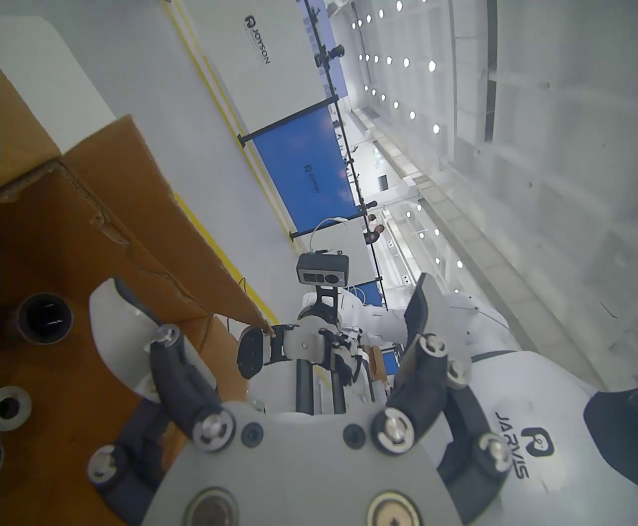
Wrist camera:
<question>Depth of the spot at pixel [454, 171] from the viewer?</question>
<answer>548.5 centimetres</answer>
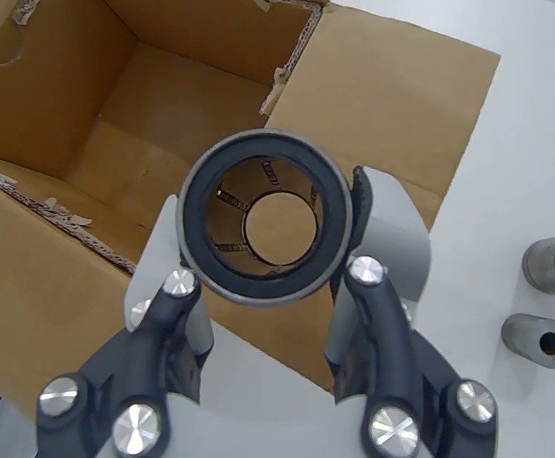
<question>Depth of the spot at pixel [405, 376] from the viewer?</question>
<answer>7.0 centimetres</answer>
